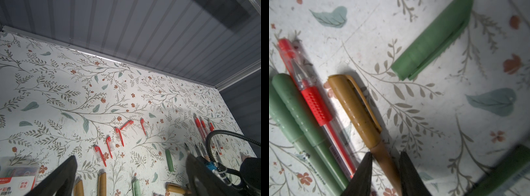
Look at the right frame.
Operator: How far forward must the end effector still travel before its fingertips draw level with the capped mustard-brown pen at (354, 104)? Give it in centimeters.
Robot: 0.8 cm
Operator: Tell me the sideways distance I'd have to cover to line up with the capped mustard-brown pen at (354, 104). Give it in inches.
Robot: Left by 1.0 in
